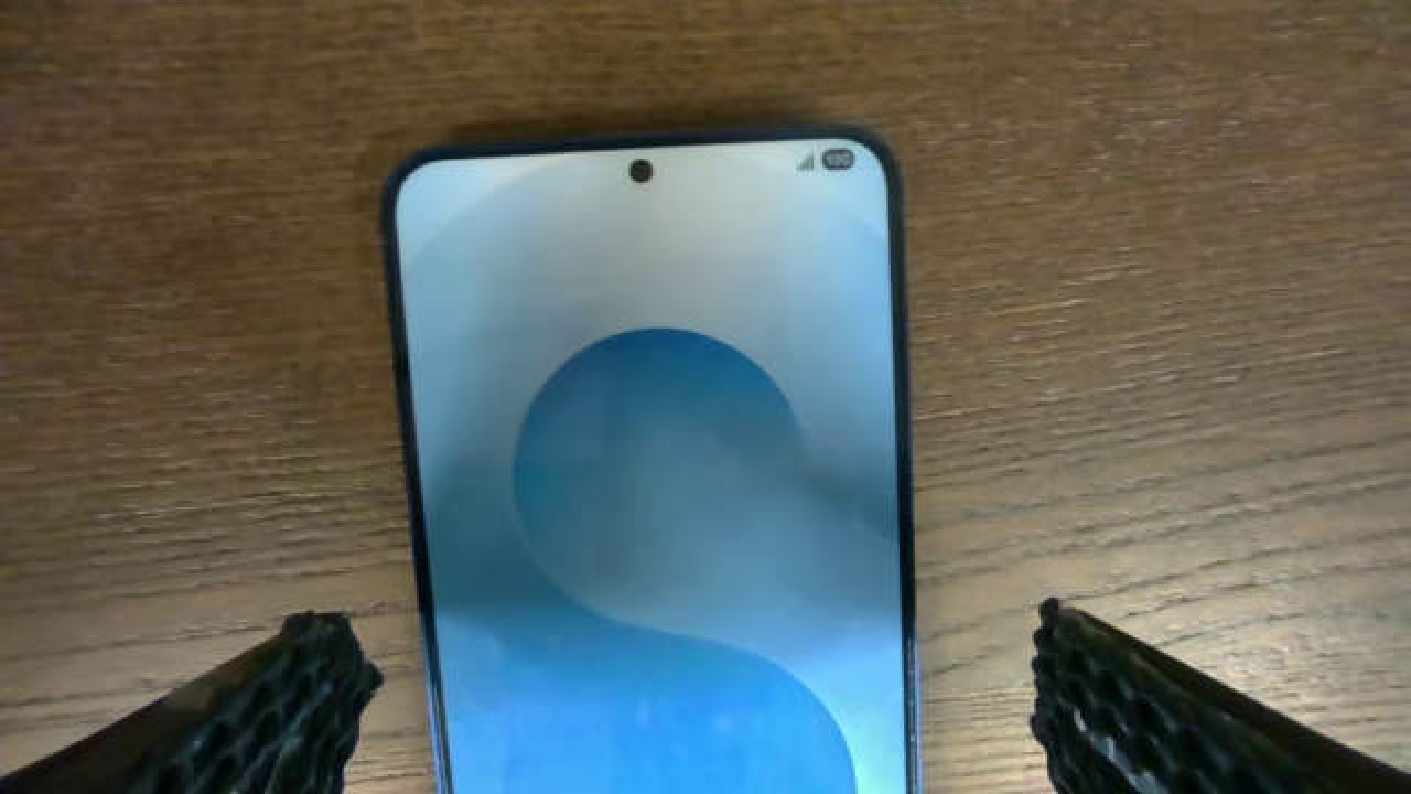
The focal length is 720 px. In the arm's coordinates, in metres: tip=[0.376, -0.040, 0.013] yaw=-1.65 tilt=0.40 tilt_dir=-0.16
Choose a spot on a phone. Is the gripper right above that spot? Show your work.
Phone: pixel (644, 283)
Spot straight below the gripper: (697, 613)
Offset right in the image ≈ -0.008 m
Offset up in the image ≈ 0.051 m
Image right, in the arm's axes = (cos(yaw), sin(yaw)) = (cos(-1.65), sin(-1.65)) = (-0.079, -0.997)
Image up, in the arm's axes = (-sin(yaw), cos(yaw)) = (0.997, -0.079)
Move = offset right × image right + offset up × image up = -0.008 × (-0.079, -0.997) + 0.051 × (0.997, -0.079) = (0.051, 0.004) m
New position = tip + move = (0.376, -0.040) + (0.051, 0.004) = (0.427, -0.036) m
Length of the move = √(0.051² + 0.004²) = 0.051 m
Lined up (within 0.02 m)? 0.051 ≥ 0.02, so no
